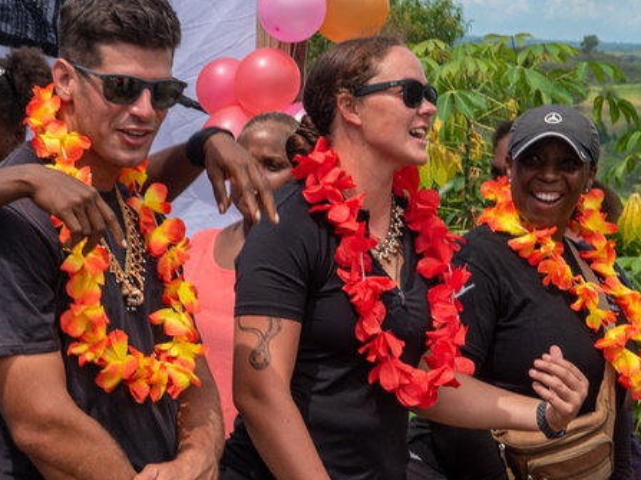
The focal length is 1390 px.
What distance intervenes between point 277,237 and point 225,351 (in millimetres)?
782

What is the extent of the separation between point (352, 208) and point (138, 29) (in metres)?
0.76

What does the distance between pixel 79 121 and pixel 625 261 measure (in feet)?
12.2

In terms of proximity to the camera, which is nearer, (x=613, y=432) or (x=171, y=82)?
(x=171, y=82)

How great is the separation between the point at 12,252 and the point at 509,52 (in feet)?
13.0

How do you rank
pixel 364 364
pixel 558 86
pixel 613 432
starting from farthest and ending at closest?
pixel 558 86 → pixel 613 432 → pixel 364 364

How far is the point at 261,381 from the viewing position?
9.62 feet

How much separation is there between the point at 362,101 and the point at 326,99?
0.34 feet

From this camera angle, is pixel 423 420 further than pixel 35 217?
Yes

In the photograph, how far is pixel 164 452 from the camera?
8.34 ft

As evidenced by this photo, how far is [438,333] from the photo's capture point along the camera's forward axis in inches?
127

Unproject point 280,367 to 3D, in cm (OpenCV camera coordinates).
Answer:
(-9, 27, 295)

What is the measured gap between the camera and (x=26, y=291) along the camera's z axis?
2.36 meters

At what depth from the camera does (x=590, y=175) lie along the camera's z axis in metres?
3.99

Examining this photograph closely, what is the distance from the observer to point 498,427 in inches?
136

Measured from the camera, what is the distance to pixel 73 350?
2408 millimetres

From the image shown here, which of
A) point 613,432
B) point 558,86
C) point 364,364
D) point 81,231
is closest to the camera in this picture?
point 81,231

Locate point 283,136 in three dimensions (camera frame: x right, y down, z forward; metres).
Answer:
(-0.11, -0.31, 4.18)

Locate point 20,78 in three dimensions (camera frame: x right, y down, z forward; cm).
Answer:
(-83, -45, 380)

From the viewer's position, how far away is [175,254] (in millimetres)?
2704

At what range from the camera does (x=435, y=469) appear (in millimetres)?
3695

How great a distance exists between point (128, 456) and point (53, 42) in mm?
4026

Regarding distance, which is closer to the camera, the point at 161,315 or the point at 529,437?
the point at 161,315
